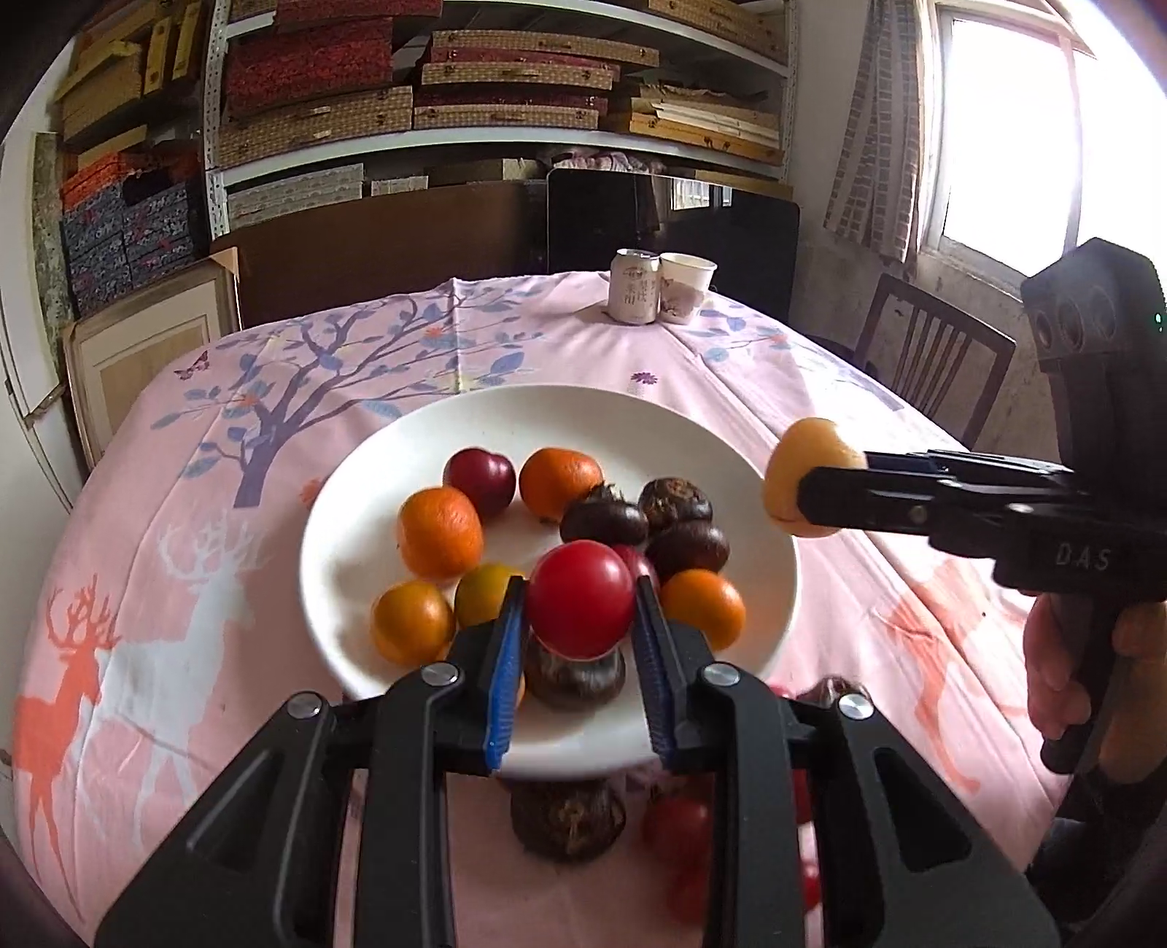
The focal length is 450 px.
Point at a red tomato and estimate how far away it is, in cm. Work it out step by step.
Pixel: (581, 597)
Edge pixels: (580, 539), (580, 659)
Span in pixels = 659 - 539 = 120 px
Physical span ≈ 3.1 cm
Depth = focal length × physical span / span in pixels = 450 × 3.1 / 120 = 11.6 cm
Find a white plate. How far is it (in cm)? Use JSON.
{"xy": [350, 561], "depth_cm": 20.9}
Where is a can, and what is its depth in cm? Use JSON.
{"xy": [634, 284], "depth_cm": 51.2}
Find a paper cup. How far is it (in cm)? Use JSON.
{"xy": [686, 274], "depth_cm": 51.0}
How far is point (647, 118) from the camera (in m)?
1.005
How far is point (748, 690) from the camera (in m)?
0.071
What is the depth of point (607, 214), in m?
1.108
